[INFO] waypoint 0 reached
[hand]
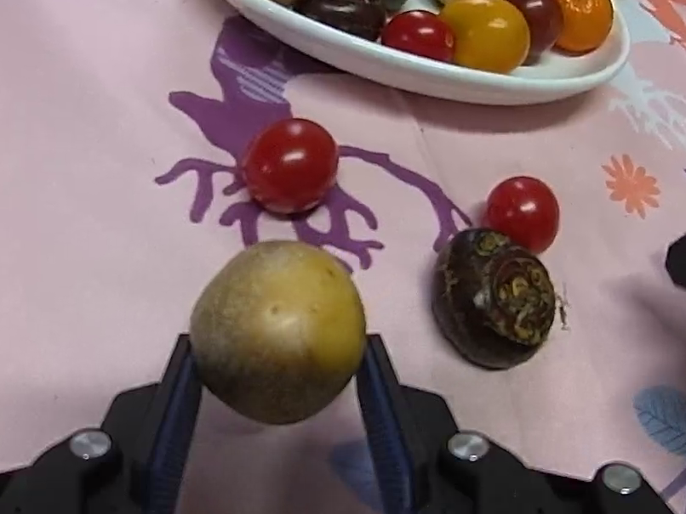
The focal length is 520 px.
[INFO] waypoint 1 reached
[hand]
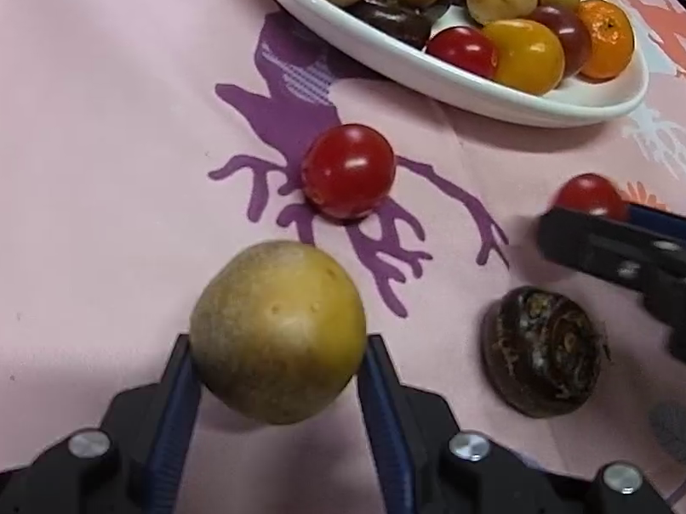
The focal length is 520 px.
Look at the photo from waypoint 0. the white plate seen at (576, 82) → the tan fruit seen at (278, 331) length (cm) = 17.0
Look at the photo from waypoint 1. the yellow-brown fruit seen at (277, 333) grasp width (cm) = 3.7
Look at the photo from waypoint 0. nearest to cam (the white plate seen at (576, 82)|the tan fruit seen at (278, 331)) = tan fruit
